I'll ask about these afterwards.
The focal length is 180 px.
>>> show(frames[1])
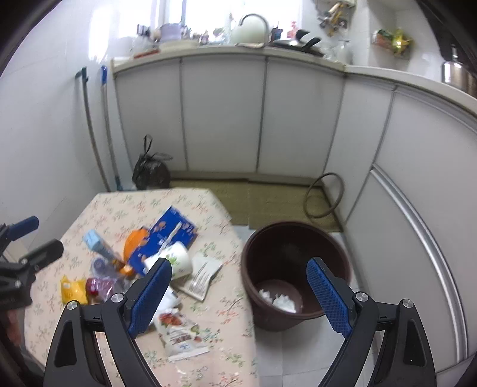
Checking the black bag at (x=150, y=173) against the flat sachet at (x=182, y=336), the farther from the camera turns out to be the black bag.
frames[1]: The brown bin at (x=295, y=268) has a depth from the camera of 54.7 centimetres.
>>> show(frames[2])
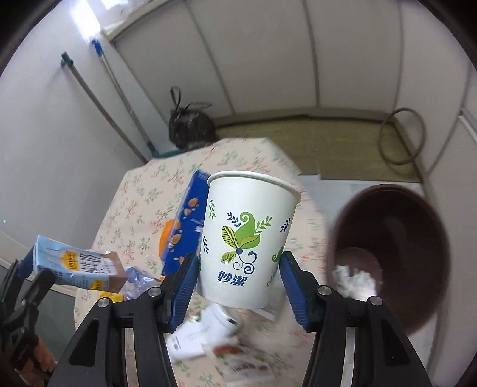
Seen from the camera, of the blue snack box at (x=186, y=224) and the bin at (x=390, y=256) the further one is the bin.
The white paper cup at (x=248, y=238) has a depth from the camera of 8.6 centimetres.
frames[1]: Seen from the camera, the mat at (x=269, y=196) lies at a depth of 99.0 centimetres.
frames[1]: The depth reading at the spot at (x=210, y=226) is 47.6 centimetres.
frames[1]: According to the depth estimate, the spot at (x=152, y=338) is 25.0 centimetres from the camera.
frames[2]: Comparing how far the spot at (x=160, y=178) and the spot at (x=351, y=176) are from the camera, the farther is the spot at (x=351, y=176).
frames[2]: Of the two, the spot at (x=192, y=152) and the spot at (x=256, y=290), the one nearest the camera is the spot at (x=256, y=290).
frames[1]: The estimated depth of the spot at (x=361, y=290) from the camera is 57.0 centimetres.
